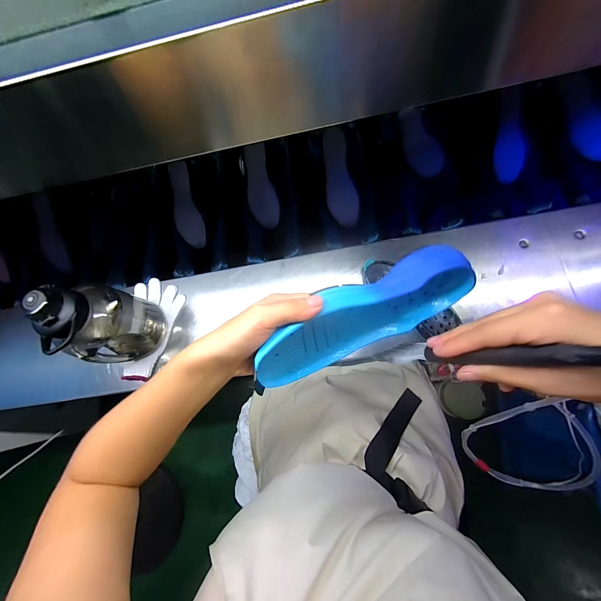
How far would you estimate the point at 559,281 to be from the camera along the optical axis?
1.639 feet

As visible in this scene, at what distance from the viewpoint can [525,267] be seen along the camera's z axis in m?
0.512

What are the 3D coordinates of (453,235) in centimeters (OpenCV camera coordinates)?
(31.6, -13.4, 53.6)

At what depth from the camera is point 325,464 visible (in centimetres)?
30.1

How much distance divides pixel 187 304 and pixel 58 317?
0.222 meters

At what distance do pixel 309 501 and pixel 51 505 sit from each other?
0.225 metres

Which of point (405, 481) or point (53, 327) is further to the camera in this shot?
point (53, 327)

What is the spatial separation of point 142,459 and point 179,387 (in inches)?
3.54

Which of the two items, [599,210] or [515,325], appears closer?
[515,325]

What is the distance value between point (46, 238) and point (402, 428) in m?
0.916

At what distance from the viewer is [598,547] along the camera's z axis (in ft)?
2.872

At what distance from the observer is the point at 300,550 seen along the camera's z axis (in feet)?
0.606

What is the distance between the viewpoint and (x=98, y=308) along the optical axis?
1.398ft

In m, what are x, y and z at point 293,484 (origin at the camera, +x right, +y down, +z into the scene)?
(-0.007, 0.183, 0.258)

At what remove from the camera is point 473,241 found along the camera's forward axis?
517mm

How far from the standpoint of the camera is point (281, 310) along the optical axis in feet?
0.683

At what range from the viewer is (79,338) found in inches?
16.54

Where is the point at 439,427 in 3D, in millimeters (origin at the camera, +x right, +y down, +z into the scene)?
(239, 219, 448)

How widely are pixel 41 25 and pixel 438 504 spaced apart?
0.687 m

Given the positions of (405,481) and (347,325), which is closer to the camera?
(347,325)

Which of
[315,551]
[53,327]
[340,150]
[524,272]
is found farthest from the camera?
[340,150]

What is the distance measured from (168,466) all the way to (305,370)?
1083 millimetres

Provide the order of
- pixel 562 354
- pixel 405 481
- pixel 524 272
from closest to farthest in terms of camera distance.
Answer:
pixel 562 354 < pixel 405 481 < pixel 524 272
